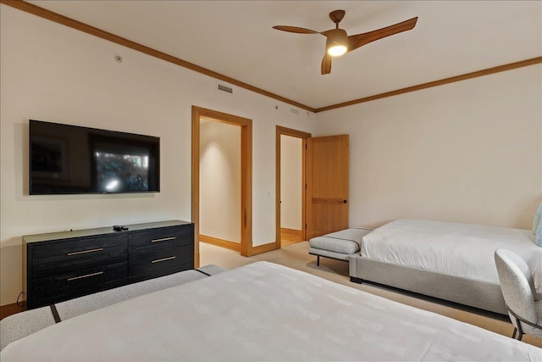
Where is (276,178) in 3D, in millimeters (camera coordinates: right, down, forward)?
(112, -52, 5371)

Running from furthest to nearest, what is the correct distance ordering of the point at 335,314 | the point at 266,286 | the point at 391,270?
the point at 391,270 → the point at 266,286 → the point at 335,314

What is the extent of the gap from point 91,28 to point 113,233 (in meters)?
2.29

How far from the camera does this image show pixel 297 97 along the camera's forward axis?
17.7 feet

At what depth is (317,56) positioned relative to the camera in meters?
3.61

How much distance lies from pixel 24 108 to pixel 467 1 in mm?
4376

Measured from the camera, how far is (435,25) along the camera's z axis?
2.91 m

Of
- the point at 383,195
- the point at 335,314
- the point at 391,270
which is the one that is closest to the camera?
the point at 335,314

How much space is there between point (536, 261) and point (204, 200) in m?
5.35

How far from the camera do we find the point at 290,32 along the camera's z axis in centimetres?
285

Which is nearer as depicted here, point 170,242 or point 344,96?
point 170,242

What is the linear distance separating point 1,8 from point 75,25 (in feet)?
1.87

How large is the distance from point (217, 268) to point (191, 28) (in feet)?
8.51

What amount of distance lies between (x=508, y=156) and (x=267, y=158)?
12.6ft

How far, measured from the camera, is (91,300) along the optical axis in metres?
1.64

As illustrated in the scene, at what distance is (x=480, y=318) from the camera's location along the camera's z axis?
266 cm

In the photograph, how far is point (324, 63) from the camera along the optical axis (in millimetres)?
3203

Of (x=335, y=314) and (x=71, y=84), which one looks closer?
(x=335, y=314)

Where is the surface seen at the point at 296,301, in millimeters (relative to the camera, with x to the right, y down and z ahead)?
(134, 624, 1375)

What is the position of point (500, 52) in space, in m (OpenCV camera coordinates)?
(3.08, -1.72, 3.55)

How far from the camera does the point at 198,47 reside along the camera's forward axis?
11.2 ft

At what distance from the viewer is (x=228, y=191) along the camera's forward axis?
5.46 metres

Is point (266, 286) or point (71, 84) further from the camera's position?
point (71, 84)
